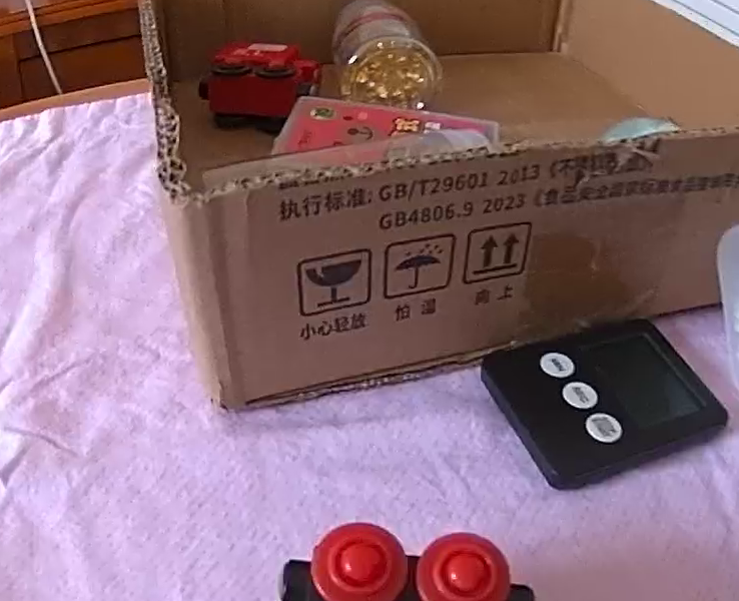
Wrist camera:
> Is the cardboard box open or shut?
Open at the top
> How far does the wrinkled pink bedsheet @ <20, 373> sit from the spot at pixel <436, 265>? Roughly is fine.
14cm
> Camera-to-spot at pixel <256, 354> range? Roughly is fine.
21cm
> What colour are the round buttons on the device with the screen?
White
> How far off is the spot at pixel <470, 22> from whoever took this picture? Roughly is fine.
43cm
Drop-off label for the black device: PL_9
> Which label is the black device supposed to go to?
The black device goes to PL_9.
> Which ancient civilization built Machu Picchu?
The Inca
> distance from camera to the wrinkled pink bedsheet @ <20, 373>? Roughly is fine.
24cm
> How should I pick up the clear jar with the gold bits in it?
Grip it gently around its sides and keep it steady so the gold bits don't spill.
